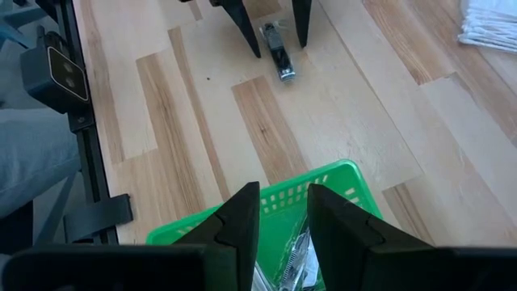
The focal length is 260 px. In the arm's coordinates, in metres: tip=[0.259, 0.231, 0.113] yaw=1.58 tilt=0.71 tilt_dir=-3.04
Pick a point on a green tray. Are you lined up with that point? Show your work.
Green tray: pixel (284, 196)
Going straight down, the gripper lands at: (282, 216)
Gap right in the picture ≈ 0.002 m
Gap up in the picture ≈ 0.013 m
Picture right, in the arm's axes = (cos(yaw), sin(yaw)) = (cos(1.58), sin(1.58)) = (-0.009, 1.000)
Picture up, in the arm's axes = (-sin(yaw), cos(yaw)) = (-1.000, -0.009)
Move = gap right × picture right + gap up × picture up = 0.002 × (-0.009, 1.000) + 0.013 × (-1.000, -0.009) = (-0.013, 0.002) m
Goal = tip + move = (0.259, 0.231) + (-0.013, 0.002) = (0.246, 0.233) m
Distance to move = √((-0.013)² + 0.002²) = 0.013 m
Lined up (within 0.02 m)? 0.013 < 0.02, so yes
